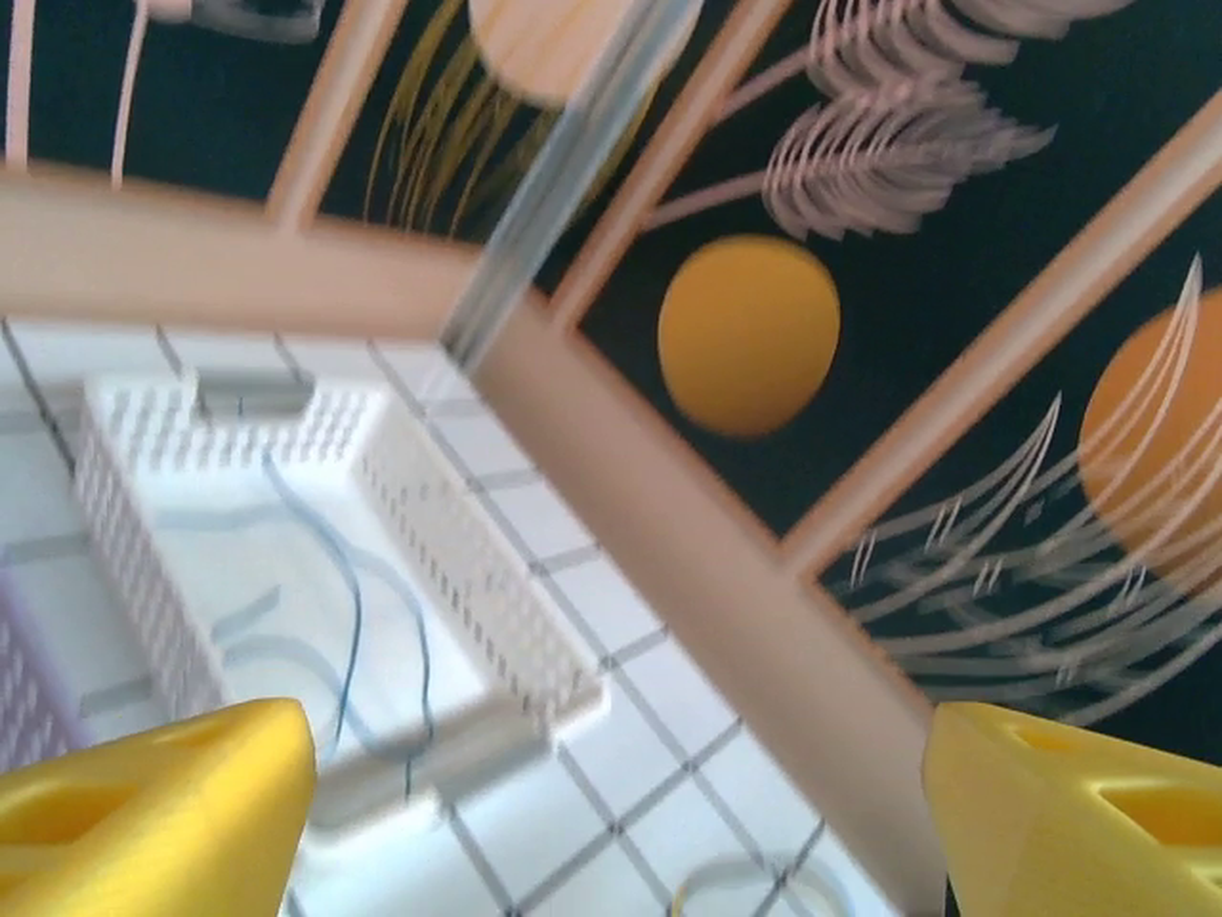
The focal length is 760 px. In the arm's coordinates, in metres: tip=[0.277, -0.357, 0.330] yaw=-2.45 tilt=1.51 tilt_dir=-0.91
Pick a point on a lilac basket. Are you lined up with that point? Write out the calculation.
Lilac basket: pixel (41, 725)
Spot straight below the gripper: below the picture
Offset right in the picture ≈ -0.099 m
Offset up in the picture ≈ 0.135 m
Picture right, in the arm's axes = (cos(yaw), sin(yaw)) = (cos(-2.45), sin(-2.45)) = (-0.770, -0.638)
Picture up, in the arm's axes = (-sin(yaw), cos(yaw)) = (0.638, -0.770)
Move = offset right × picture right + offset up × picture up = -0.099 × (-0.770, -0.638) + 0.135 × (0.638, -0.770) = (0.162, -0.041) m
Goal = tip + move = (0.277, -0.357) + (0.162, -0.041) = (0.439, -0.398) m
Length of the move = √(0.162² + (-0.041)²) = 0.167 m
Lined up (within 0.02 m)? 0.167 ≥ 0.02, so no
